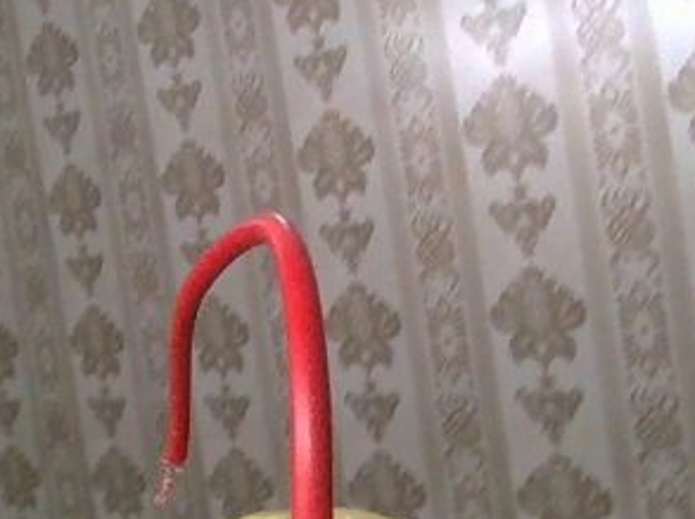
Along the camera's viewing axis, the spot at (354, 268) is 72.7 cm out.
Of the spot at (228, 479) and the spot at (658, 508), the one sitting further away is the spot at (228, 479).
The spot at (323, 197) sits 73.3 cm from the camera.
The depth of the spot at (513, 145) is 65.5 cm.
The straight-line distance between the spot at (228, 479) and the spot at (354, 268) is 23.2 cm.
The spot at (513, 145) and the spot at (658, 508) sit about 26.4 cm from each other.
